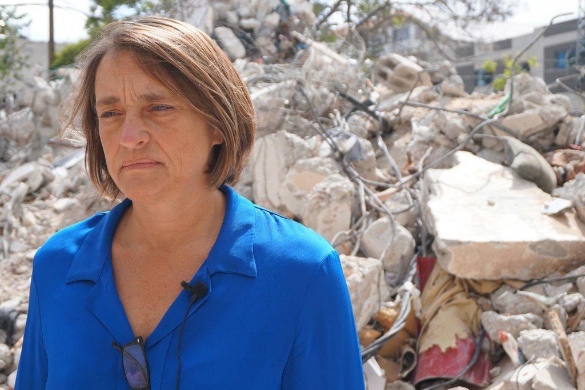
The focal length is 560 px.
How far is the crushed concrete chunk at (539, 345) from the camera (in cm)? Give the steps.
Edge pixels: (518, 343), (557, 343)
Actual span ~ 20.4 cm
Span in the image = 557 - 518 = 39 px
Distance from the camera = focal length * actual span / span in the image = 560 * 20.4 / 39 = 292.9 cm
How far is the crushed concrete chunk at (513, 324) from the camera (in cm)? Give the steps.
Edge pixels: (481, 323), (538, 328)
Actual span ~ 31.9 cm
Span in the image = sqrt((538 - 481)**2 + (328 - 323)**2) = 57 px
Distance from the camera = focal length * actual span / span in the image = 560 * 31.9 / 57 = 313.4 cm
